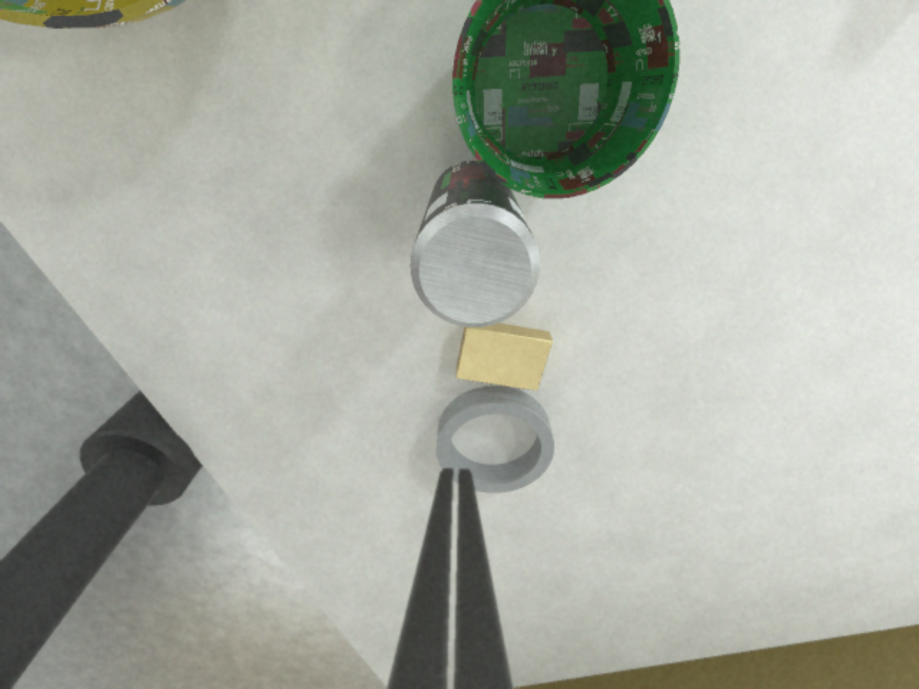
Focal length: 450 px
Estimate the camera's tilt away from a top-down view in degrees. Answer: 29 degrees
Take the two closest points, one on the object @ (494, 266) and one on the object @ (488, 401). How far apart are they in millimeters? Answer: 120 millimetres
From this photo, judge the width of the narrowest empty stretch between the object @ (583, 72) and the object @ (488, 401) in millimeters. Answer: 168 millimetres
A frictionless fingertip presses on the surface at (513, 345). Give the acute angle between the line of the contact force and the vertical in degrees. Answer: 0 degrees
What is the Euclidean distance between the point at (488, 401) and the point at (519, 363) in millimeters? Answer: 39 millimetres
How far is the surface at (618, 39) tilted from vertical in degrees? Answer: 9 degrees
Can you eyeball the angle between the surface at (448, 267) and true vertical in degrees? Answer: 90 degrees
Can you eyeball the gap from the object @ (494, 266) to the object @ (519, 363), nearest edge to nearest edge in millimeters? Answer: 57 millimetres
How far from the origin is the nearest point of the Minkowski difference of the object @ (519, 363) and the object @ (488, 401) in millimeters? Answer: 11 millimetres
